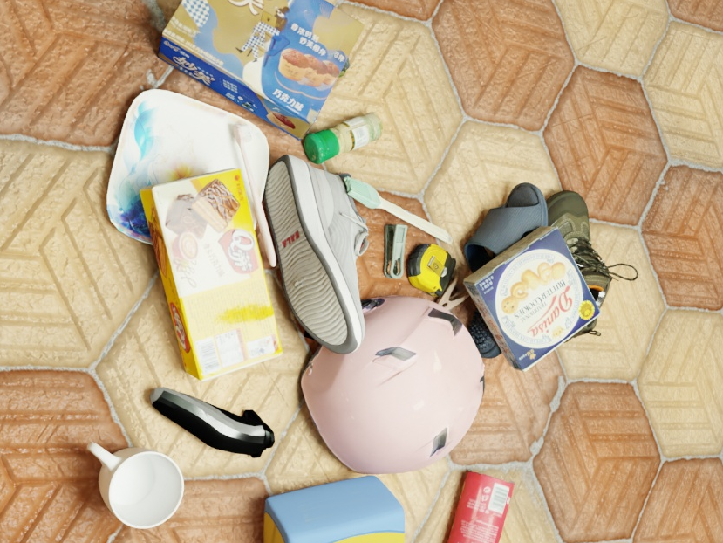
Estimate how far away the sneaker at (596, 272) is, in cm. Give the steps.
Edge pixels: (563, 190), (597, 336)
Actual span across the line of sight ≈ 22.0 cm
Apparent span = √((597 - 563)² + (336 - 190)²) = 150 px
Focal length ≈ 800 px
Depth = focal length · actual span / apparent span = 800 · 22.0 / 150 = 117.3 cm
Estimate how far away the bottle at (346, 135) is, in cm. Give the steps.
Edge pixels: (304, 152), (381, 124)
Actual span across the line of sight ≈ 10.9 cm
Apparent span = √((381 - 304)² + (152 - 124)²) = 82 px
Depth = focal length · actual span / apparent span = 800 · 10.9 / 82 = 106.3 cm
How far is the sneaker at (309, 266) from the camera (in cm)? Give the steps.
Edge pixels: (301, 159), (344, 354)
Actual span across the line of sight ≈ 25.1 cm
Apparent span = √((344 - 301)² + (354 - 159)²) = 200 px
Depth = focal length · actual span / apparent span = 800 · 25.1 / 200 = 100.4 cm
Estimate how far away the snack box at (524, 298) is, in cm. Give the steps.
Edge pixels: (487, 328), (579, 269)
Actual span across the line of sight ≈ 14.8 cm
Apparent span = √((579 - 487)² + (328 - 269)²) = 109 px
Depth = focal length · actual span / apparent span = 800 · 14.8 / 109 = 108.6 cm
